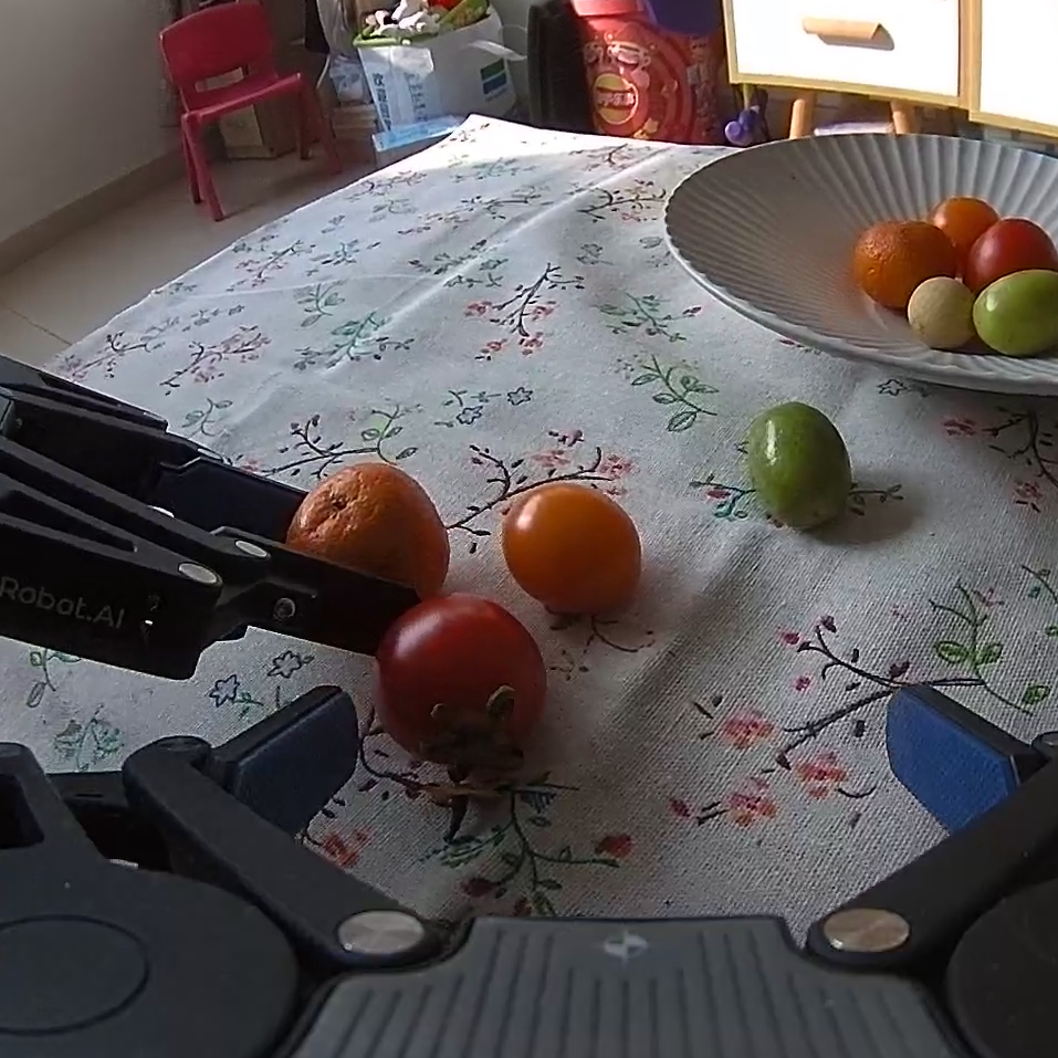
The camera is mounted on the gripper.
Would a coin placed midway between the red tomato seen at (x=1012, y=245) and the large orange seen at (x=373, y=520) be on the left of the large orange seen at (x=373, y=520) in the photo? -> No
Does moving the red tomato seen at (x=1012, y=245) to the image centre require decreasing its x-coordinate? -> Yes
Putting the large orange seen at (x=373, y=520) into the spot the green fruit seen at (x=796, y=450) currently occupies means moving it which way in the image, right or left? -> Right
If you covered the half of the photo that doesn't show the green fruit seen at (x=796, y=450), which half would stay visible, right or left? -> Right
